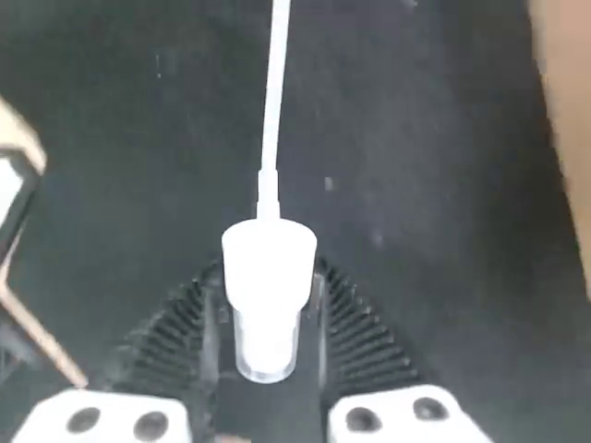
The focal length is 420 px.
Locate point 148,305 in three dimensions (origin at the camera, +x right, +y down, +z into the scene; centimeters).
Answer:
(-5.4, 3.4, 16.1)

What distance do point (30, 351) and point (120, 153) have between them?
9.6cm

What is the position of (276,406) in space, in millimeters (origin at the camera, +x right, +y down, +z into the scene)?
(-6, 82, 182)

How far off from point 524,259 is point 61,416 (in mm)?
149

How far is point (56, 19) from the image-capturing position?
0.392 feet

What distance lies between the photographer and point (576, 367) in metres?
0.174

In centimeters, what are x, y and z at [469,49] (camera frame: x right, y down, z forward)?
(5.2, -4.9, 12.2)

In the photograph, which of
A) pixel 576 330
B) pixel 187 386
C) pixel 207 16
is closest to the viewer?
pixel 187 386

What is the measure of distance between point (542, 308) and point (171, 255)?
143 mm

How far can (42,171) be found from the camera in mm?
139

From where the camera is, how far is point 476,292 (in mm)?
159

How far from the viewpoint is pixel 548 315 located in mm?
163

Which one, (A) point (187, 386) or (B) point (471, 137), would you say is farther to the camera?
(B) point (471, 137)

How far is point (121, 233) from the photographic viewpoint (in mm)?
148

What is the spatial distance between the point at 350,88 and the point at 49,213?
0.109m

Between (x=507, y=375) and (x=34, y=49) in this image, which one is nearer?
(x=34, y=49)

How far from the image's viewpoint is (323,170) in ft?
0.452

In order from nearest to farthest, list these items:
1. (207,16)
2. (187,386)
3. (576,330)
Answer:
(187,386) < (207,16) < (576,330)

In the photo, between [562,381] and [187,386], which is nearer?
[187,386]

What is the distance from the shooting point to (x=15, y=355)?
17.0 centimetres

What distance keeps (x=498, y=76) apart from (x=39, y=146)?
14.5 centimetres

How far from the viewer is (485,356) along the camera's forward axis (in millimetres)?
172

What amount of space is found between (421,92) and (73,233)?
0.412 feet
